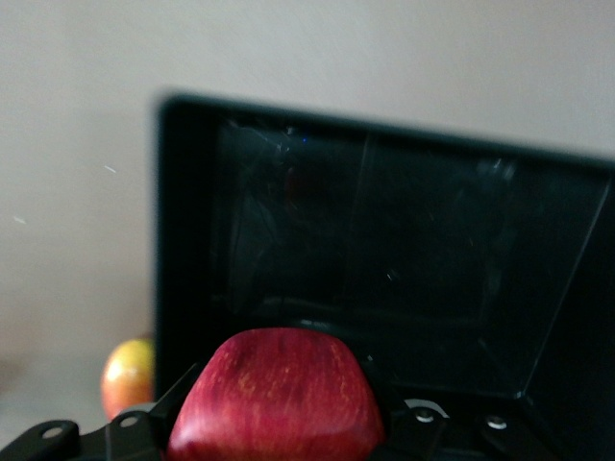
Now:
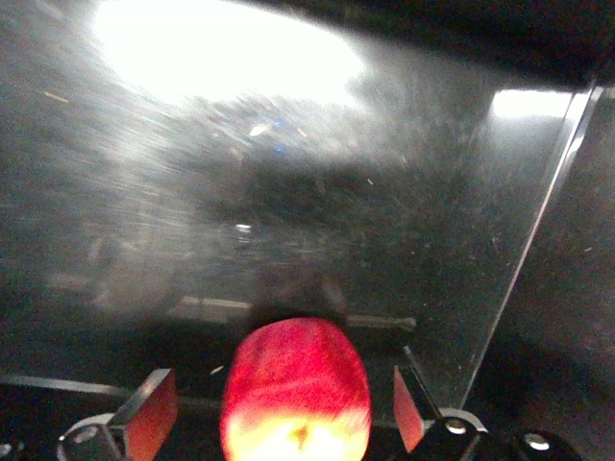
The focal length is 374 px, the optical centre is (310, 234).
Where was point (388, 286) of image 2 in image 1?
[481, 302]
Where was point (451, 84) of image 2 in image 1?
[521, 185]
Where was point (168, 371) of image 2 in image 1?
on the gripper
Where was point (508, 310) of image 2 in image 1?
[560, 315]
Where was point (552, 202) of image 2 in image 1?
[586, 247]
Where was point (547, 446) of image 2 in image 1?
on the gripper
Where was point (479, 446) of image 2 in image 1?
on the gripper
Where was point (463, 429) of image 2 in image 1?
on the gripper
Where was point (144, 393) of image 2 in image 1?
on the gripper
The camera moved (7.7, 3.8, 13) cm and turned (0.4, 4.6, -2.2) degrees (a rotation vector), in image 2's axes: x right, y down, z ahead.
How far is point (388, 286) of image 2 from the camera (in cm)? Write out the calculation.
In image 1: (481, 302)
Lens distortion: small
Corrected for the turn = (481, 302) rotated by (-0.4, -4.6, 2.2) degrees = (443, 308)
Disparity in x = 443 - 388 = 55 px
Pixels from centre = 443 - 310 = 133 px
Depth = (focal length * move right - pixels from centre * move ahead) / disparity = (374 * 7.7 - 133 * 13) / 55 = (2879.8 - 1729) / 55 = 1150.8 / 55 = 20.9 cm
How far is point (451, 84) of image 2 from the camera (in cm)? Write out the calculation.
In image 1: (521, 185)
Lens distortion: small
Corrected for the turn = (521, 185) rotated by (-0.4, -4.6, 2.2) degrees = (484, 197)
Disparity in y = 197 - 84 = 113 px
Pixels from centre = 197 - 234 = -37 px
Depth = (focal length * move down - pixels from centre * move ahead) / disparity = (374 * 3.8 - (-37) * 13) / 113 = (1421.2 - (-481)) / 113 = 1902.2 / 113 = 16.8 cm
